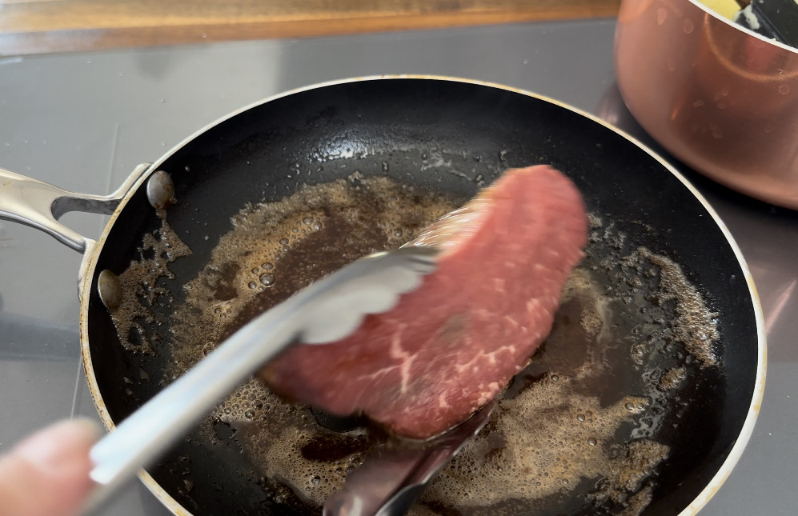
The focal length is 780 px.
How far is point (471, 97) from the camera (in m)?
0.422
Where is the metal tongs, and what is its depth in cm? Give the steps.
Pixel: (250, 355)
Edges: (90, 474), (427, 246)
Span in pixels = √((427 − 90)² + (474 − 246)²) = 407 px
True span ≈ 13.5 cm
Depth = focal length × true span ÷ span in pixels = 780 × 13.5 ÷ 407 = 25.9 cm
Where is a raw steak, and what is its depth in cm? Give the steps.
Pixel: (453, 314)
Edges: (333, 413), (580, 202)
Span in pixels = √((580 − 333)² + (413 − 202)²) = 325 px
True span ≈ 13.9 cm
Depth = focal length × true span ÷ span in pixels = 780 × 13.9 ÷ 325 = 33.4 cm
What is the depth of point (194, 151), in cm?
39.2
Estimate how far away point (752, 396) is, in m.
0.312
